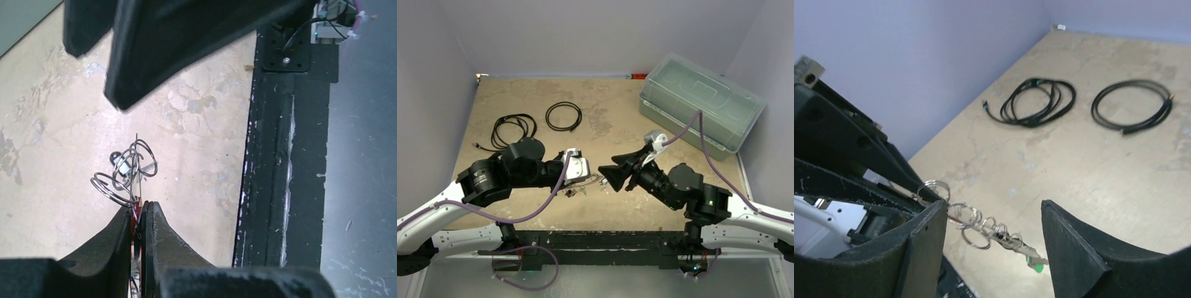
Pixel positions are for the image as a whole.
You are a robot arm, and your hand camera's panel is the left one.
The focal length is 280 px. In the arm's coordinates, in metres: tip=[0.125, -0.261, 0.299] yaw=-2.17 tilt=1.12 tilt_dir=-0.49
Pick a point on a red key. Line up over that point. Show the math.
Red key: pixel (137, 211)
Where the gripper would land: (190, 226)
Offset right in the picture ~ -0.001 m
Offset up in the picture ~ -0.004 m
Picture right, in the arm's axes = (cos(yaw), sin(yaw)) = (cos(-2.17), sin(-2.17)) = (-0.564, -0.826)
Picture up, in the arm's axes = (-sin(yaw), cos(yaw)) = (0.826, -0.564)
Move = offset right * picture right + offset up * picture up = -0.001 * (-0.564, -0.826) + (-0.004) * (0.826, -0.564) = (-0.003, 0.003) m
Target = tip + move = (0.125, -0.261) + (-0.003, 0.003) = (0.122, -0.258) m
Length of the move = sqrt((-0.003)**2 + 0.003**2) = 0.004 m
Lined up to begin with (within 0.02 m)? 0.004 < 0.02, so yes
